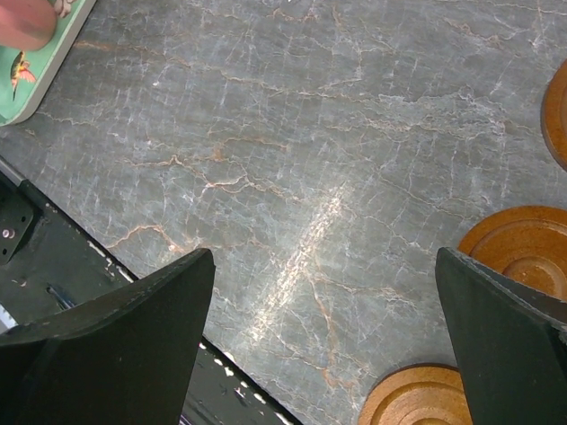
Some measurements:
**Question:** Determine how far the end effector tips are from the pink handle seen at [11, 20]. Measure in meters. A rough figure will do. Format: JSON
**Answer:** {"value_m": 0.42}

